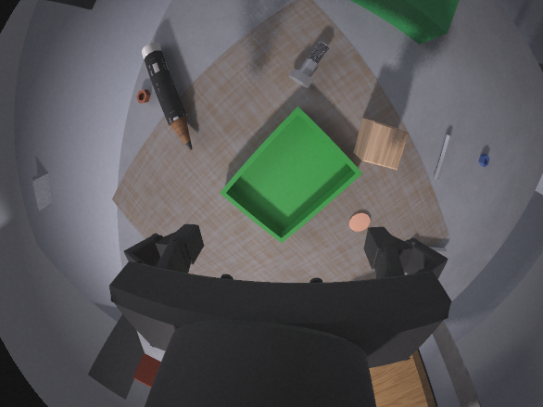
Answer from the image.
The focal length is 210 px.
Input: Along the gripper's axis, how far is the cube at (380,144) ahead of the jaws?
Output: 3.8 cm
Input: how far sideways is the tray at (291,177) from the tool tip
Output: right by 0.4 cm
Input: Could you say whether the nut at (141,94) or the bolt is closer to the end effector tips?
Output: the bolt
Input: Side offset from my fingertips to the coin?
Output: right by 7.1 cm
